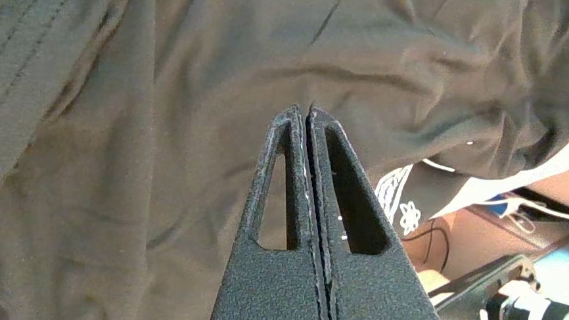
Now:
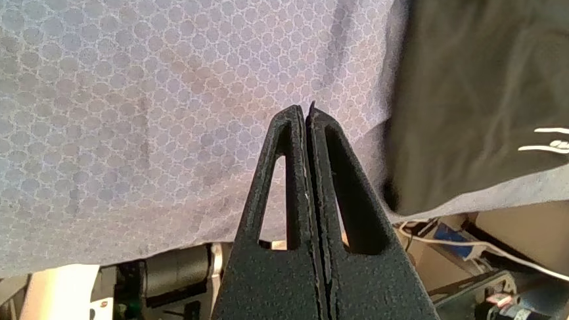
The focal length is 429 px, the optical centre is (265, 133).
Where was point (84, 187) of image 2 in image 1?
out of view
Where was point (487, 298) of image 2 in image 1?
[501, 290]
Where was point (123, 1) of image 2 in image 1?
out of view
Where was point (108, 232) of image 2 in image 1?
out of view
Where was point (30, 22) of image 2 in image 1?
out of view
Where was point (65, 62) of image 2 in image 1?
out of view
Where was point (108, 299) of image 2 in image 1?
out of view
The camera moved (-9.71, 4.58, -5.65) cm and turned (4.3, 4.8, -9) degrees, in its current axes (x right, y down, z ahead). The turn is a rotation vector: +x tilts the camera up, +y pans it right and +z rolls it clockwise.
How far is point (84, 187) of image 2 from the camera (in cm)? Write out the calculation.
Match in image 1: out of view, so can't triangulate
Depth ≈ 19.0 cm
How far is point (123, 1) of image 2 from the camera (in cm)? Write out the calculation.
Match in image 1: out of view, so can't triangulate
Depth ≈ 16.4 cm
